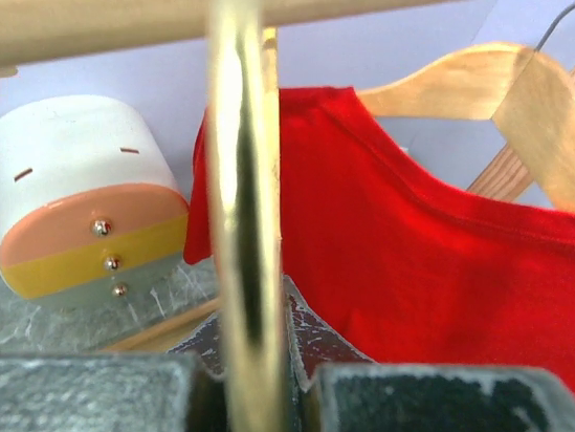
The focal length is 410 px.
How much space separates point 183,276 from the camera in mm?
662

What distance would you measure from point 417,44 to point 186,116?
1.368ft

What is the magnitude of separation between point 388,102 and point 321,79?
43.2 centimetres

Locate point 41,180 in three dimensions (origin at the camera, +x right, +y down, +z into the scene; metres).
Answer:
(-0.261, -0.037, 0.424)

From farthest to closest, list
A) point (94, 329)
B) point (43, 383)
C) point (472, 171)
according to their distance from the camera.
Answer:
point (472, 171) → point (94, 329) → point (43, 383)

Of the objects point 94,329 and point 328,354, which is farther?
point 94,329

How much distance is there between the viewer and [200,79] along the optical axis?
1.902 ft

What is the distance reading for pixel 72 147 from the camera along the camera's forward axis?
0.46m

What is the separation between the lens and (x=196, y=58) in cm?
55.0

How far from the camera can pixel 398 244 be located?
1.132 ft

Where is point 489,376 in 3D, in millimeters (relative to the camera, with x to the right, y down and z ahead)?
(17, 14, 34)

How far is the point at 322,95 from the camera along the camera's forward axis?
0.31 meters

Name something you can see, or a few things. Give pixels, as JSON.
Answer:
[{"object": "yellow hanger", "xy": [244, 187]}]

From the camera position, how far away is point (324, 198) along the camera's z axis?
0.36m

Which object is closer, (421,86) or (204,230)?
(421,86)

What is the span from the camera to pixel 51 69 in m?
0.47

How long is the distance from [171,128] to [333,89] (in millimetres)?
387

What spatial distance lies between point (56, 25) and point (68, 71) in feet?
1.55
